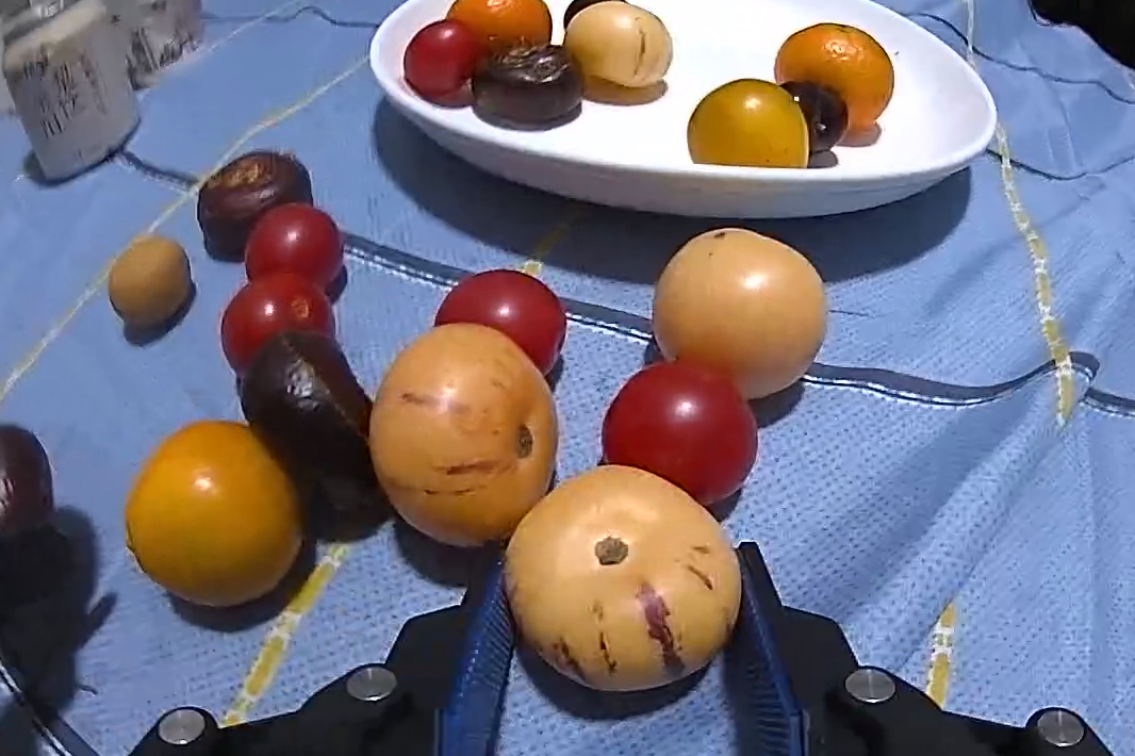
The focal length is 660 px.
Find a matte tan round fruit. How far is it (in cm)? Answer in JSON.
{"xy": [740, 307], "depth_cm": 13.9}
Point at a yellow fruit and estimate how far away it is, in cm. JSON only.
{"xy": [214, 513], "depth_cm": 10.3}
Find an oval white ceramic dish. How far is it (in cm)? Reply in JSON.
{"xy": [728, 13], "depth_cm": 31.1}
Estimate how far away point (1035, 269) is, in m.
0.19
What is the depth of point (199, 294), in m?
0.18
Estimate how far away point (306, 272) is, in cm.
16.3
